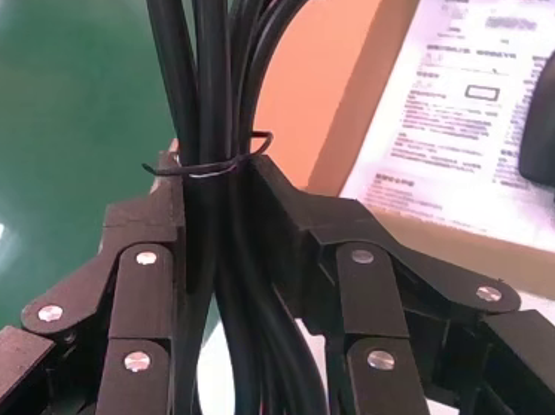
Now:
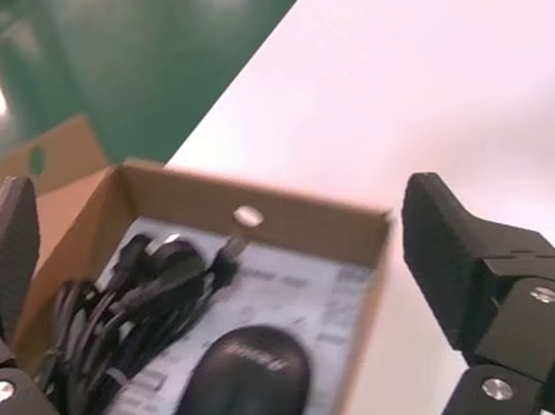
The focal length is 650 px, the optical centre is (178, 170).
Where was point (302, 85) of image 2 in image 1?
out of view
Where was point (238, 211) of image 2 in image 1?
out of view
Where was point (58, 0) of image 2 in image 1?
out of view
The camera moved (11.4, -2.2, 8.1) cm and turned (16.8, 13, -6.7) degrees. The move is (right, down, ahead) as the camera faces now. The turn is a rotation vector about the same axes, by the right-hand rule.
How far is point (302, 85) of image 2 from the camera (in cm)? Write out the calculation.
Same point in image 1: out of view, so can't triangulate
Depth by eye ≈ 53.7 cm
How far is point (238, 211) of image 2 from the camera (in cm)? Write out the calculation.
Same point in image 1: out of view, so can't triangulate
Depth by eye ≈ 40.8 cm
